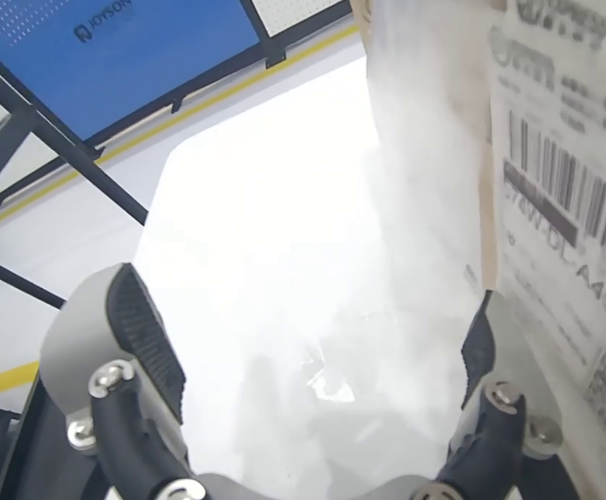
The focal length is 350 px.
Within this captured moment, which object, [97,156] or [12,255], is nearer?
[12,255]

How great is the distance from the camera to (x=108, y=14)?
1.96m

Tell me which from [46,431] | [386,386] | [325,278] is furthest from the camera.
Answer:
[46,431]

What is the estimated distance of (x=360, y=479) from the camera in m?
0.14

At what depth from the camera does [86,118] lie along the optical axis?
2.38 m

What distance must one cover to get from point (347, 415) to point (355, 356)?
30mm

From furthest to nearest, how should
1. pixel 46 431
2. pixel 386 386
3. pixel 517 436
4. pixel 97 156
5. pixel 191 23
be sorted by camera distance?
pixel 97 156 → pixel 191 23 → pixel 46 431 → pixel 386 386 → pixel 517 436

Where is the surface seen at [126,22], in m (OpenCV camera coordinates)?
(-1.000, -1.286, 2.002)

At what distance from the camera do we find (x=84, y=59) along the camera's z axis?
2.11 m

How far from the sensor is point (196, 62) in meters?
2.22

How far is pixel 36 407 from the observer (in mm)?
629

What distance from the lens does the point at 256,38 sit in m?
2.14

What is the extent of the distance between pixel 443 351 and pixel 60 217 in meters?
2.50

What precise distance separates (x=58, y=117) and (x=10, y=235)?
0.86 m

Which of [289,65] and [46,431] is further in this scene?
[289,65]

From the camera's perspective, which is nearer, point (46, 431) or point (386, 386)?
point (386, 386)

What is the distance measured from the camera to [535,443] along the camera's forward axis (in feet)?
0.23

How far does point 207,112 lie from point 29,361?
1.62 m

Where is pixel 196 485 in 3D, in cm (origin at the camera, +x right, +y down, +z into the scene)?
(-1.9, 4.3, 5.9)

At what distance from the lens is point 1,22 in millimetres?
1904

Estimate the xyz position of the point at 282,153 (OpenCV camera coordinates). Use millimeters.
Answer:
(-18, -87, 321)

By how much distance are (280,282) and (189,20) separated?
7.635 feet

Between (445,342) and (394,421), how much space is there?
1.77 inches
